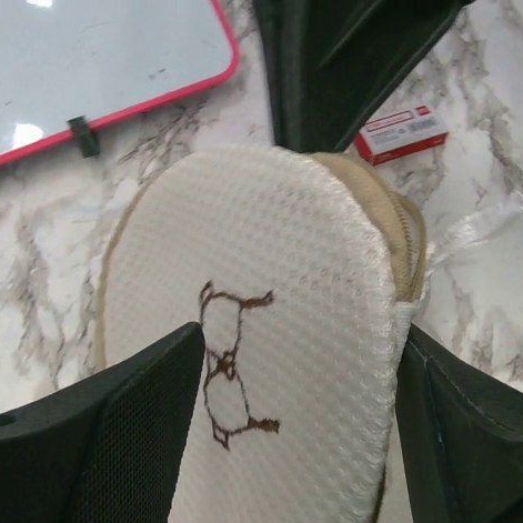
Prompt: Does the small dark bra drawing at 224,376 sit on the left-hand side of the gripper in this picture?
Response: Yes.

